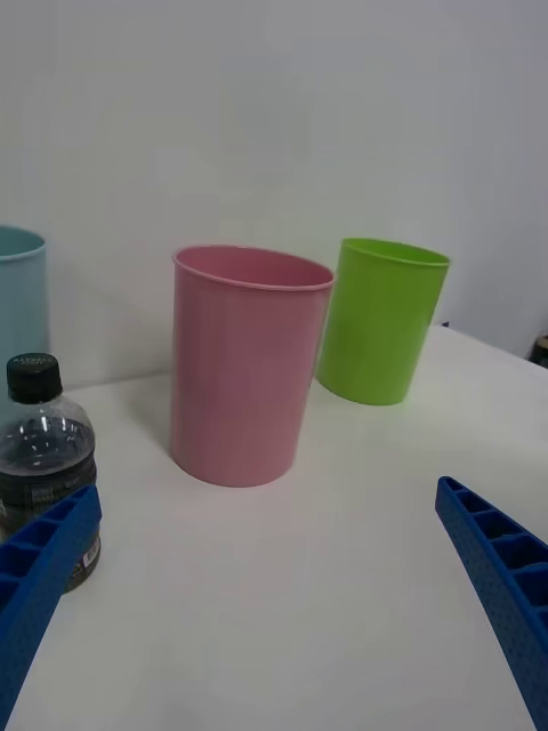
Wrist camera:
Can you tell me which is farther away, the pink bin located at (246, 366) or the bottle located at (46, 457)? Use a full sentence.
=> Of the pink bin located at (246, 366) and the bottle located at (46, 457), the one sitting further away is the pink bin.
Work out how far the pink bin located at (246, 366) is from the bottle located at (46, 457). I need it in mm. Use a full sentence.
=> In the real scene, the pink bin located at (246, 366) and the bottle located at (46, 457) are separated by 180 mm, point to point.
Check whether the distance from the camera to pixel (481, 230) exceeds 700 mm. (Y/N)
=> Y
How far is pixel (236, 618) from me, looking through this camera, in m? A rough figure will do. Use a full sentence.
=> The estimated depth of pixel (236, 618) from the camera is 0.33 m.
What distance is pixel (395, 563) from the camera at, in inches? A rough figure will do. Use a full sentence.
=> From the lens, pixel (395, 563) is about 15 in away.
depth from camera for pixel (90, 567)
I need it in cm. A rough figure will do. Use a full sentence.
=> In camera coordinates, pixel (90, 567) has a depth of 35 cm.
